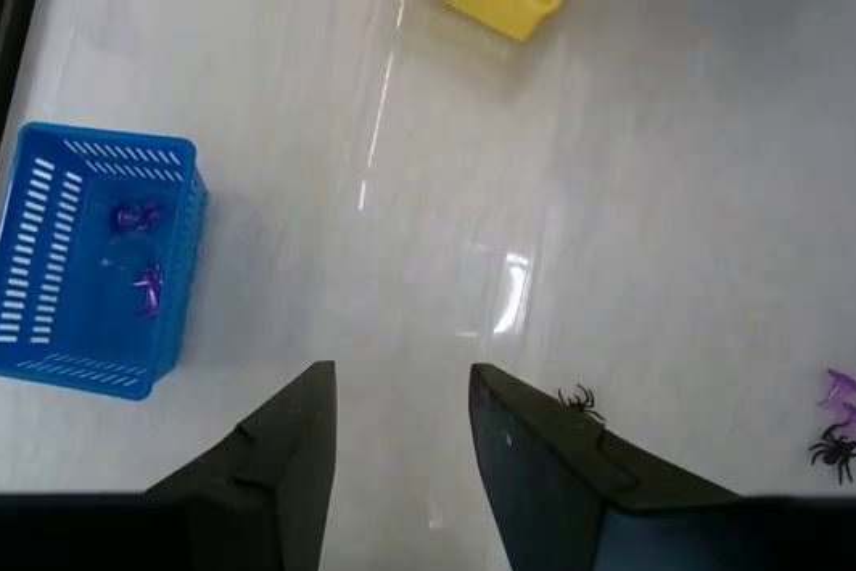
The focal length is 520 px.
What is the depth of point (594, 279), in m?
0.33
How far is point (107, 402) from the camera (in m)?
0.35
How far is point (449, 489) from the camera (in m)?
0.32
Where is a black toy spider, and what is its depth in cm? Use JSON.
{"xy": [837, 447], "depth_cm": 30.4}
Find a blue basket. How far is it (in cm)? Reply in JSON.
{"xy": [65, 335], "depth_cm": 34.9}
